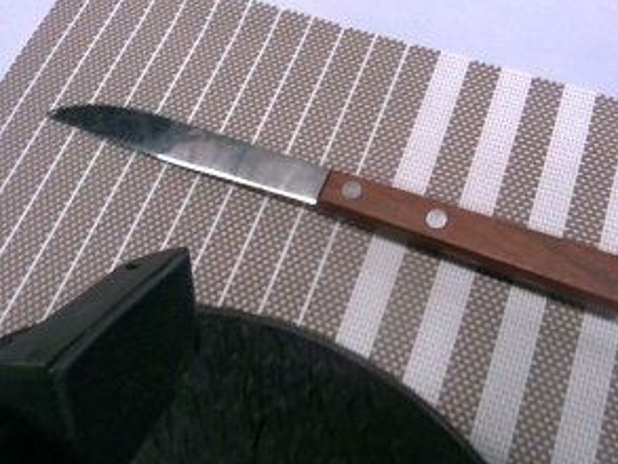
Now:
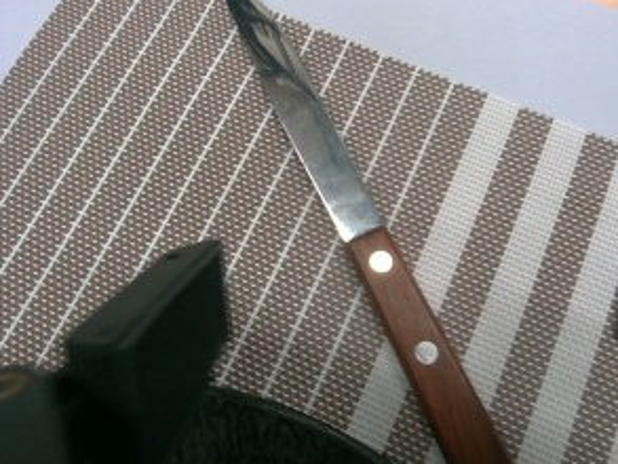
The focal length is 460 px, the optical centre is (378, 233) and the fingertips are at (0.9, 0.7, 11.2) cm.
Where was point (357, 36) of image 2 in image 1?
[320, 12]
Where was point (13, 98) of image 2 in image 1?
[10, 97]
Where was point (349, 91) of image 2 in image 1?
[315, 60]
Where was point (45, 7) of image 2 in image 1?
[39, 11]
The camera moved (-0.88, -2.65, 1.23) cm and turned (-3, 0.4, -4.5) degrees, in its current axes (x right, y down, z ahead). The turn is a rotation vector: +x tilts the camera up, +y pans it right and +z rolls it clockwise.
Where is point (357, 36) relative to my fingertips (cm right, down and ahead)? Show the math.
In image 1: (320, 12)
Lens distortion: small
With the camera's turn undone = (320, 12) rotated by (3, -0.4, 4.5) degrees = (334, -23)
Parallax in y = -23 - 36 = -59 px
Pixels from centre = -23 - 233 = -256 px
Depth = (focal length · move down - pixels from centre · move ahead) / parallax = (460 · (-2.65) - (-256) · 1.23) / (-59) = (-1219 - (-314.88)) / (-59) = -904.12 / (-59) = 15.3 cm
Right of the camera = (x - centre x) · depth / focal length = (357 - 378) · 15.3 / 460 = -0.7 cm
Down from the camera = (y - centre y) · depth / focal length = (36 - 233) · 15.3 / 460 = -6.6 cm
From the fingertips = (right, down, depth) - fingertips = (-0.7, -6.6, 15.3) - (0.9, 0.7, 11.2) = (-1.6, -7.3, 4.1) cm
Between the fingers? no
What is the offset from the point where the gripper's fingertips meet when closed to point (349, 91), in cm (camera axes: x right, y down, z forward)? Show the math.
In image 1: (315, 60)
Lens distortion: small
With the camera's turn undone = (315, 60) rotated by (3, -0.4, 4.5) degrees = (325, 27)
Parallax in y = 27 - 91 = -64 px
Pixels from centre = 27 - 233 = -206 px
Depth = (focal length · move down - pixels from centre · move ahead) / parallax = (460 · (-2.65) - (-206) · 1.23) / (-64) = (-1219 - (-253.38)) / (-64) = -965.62 / (-64) = 15.1 cm
Right of the camera = (x - centre x) · depth / focal length = (349 - 378) · 15.1 / 460 = -1.0 cm
Down from the camera = (y - centre y) · depth / focal length = (91 - 233) · 15.1 / 460 = -4.7 cm
From the fingertips = (right, down, depth) - fingertips = (-1.0, -4.7, 15.1) - (0.9, 0.7, 11.2) = (-1.9, -5.4, 3.9) cm
Between the fingers? no
